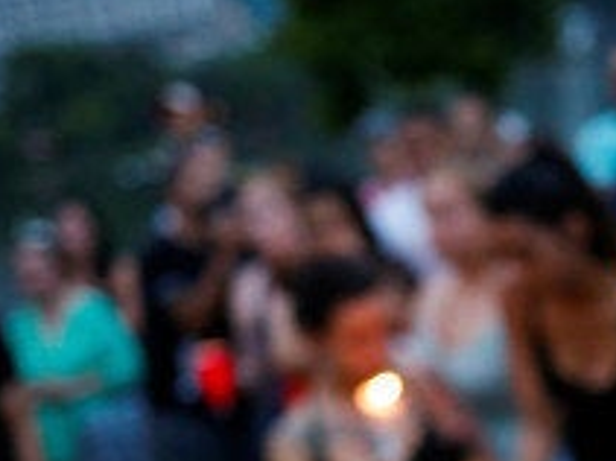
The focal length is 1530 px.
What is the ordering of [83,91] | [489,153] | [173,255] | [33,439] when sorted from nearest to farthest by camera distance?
[33,439], [173,255], [489,153], [83,91]

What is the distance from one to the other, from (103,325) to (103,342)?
0.08m

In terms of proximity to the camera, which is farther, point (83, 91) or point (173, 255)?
point (83, 91)

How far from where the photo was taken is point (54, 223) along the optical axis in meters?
8.06

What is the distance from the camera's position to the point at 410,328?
5384mm

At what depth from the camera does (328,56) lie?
3883cm

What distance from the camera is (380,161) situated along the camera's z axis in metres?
10.4

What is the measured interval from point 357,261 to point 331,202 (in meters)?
1.90

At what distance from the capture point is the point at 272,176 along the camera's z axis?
8077 mm

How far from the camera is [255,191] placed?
23.2 feet

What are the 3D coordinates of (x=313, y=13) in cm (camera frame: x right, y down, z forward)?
(18, -547, 3908)

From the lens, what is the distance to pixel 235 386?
22.9ft

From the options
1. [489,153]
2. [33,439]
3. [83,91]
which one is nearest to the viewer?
[33,439]

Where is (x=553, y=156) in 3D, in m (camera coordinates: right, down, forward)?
(0.71, -0.22, 4.40)

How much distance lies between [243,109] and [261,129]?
275 cm

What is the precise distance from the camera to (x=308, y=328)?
4841mm

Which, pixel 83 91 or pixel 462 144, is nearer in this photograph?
pixel 462 144

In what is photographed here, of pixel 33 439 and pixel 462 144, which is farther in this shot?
pixel 462 144

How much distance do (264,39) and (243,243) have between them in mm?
35170

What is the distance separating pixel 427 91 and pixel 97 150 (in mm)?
8693

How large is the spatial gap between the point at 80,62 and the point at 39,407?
171 ft

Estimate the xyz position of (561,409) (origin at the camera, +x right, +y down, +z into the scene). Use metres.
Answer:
(0.70, 0.50, 4.19)

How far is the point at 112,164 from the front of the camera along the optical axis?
29.5 m
